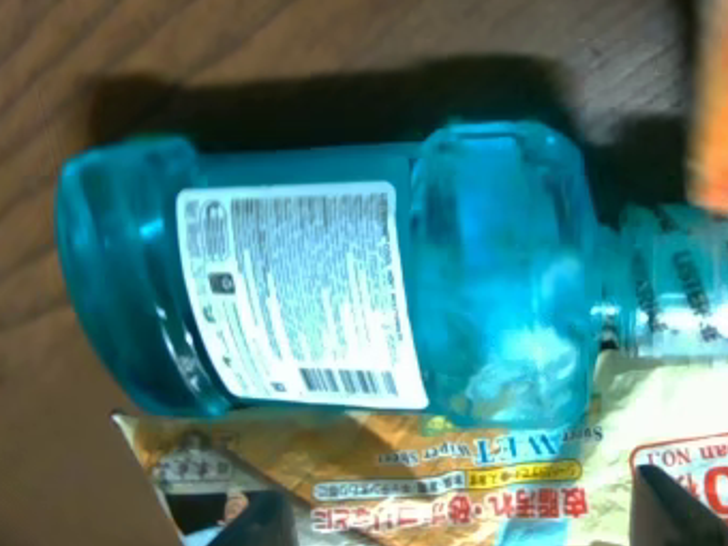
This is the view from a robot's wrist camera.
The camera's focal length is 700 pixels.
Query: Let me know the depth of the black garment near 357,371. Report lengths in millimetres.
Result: Not found.
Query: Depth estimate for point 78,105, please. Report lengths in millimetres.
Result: 208
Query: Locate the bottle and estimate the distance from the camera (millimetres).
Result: 317,268, 143 millimeters
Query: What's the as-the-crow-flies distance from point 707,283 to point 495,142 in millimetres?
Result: 50
